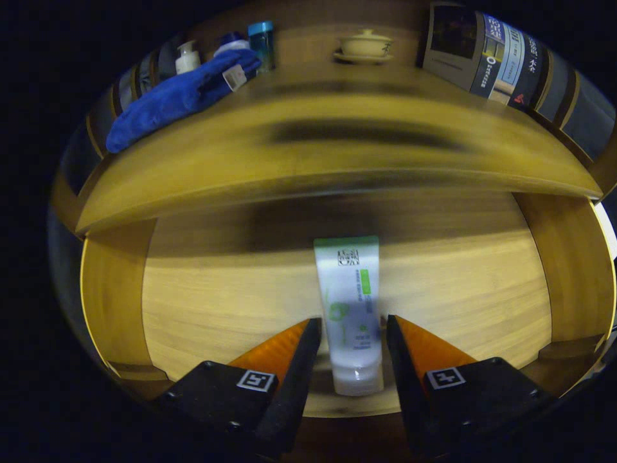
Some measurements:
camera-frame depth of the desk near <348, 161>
7.7 centimetres

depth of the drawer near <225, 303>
18.5 centimetres

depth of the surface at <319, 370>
14.5 centimetres

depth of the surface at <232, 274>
19.9 centimetres

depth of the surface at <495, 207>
18.7 centimetres

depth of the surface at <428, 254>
17.6 centimetres

